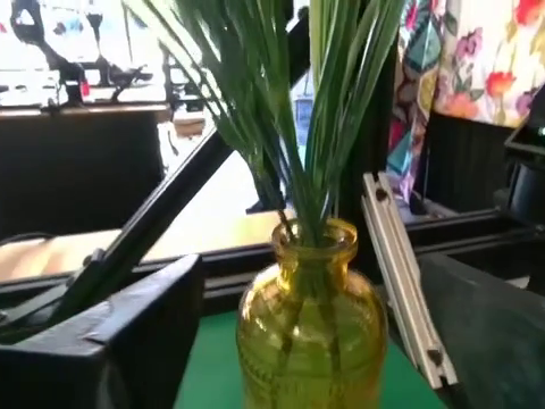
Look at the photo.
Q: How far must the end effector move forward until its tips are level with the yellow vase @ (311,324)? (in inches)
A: Still 0.8 inches.
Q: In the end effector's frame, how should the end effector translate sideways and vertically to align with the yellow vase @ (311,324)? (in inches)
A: Move the gripper 0.1 inches to the right and 1.4 inches down.
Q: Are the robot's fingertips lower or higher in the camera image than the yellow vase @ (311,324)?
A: The robot's fingertips are higher in the camera image.
